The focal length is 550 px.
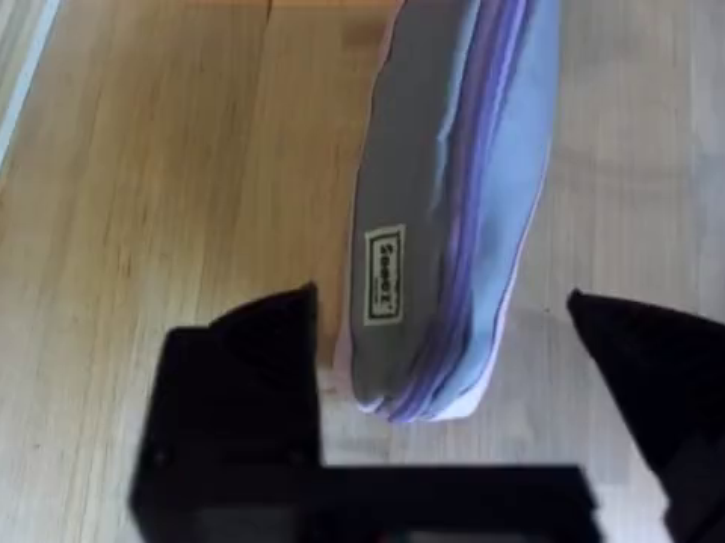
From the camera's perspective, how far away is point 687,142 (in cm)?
29.6

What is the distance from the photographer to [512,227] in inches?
8.65

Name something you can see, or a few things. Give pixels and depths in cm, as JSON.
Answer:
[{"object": "bag", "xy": [446, 196], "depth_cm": 19.3}]

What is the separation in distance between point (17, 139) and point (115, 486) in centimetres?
20.4

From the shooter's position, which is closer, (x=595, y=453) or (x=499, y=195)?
(x=499, y=195)

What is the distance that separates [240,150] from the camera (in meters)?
0.301

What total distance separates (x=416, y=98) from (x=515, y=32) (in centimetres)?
4.5

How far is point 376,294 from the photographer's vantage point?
222mm

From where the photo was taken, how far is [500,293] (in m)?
0.209

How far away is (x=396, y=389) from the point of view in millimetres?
213

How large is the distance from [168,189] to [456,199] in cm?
17.6

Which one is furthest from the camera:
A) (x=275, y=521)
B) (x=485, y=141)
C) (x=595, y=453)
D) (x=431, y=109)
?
(x=595, y=453)

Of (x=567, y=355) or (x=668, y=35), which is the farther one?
(x=668, y=35)

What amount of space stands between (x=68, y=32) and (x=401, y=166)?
0.775ft

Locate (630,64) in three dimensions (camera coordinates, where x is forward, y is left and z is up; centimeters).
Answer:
(30.6, -14.2, 11.0)

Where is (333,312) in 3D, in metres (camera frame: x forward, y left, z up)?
(0.281, 0.015, -0.021)

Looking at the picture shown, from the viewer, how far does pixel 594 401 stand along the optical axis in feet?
0.888

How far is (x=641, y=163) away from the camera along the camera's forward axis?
0.294m
